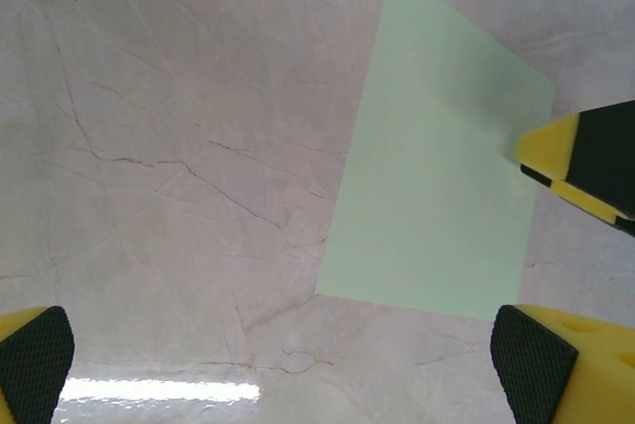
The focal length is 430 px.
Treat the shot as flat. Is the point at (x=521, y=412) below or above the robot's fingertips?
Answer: Below
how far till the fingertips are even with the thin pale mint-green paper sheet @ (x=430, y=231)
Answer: 156 millimetres
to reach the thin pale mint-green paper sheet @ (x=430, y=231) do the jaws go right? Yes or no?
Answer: Yes
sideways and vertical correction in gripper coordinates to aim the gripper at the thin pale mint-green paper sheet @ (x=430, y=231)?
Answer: 96 millimetres to the right and 84 millimetres down
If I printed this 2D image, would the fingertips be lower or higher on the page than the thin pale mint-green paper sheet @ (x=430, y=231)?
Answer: Lower
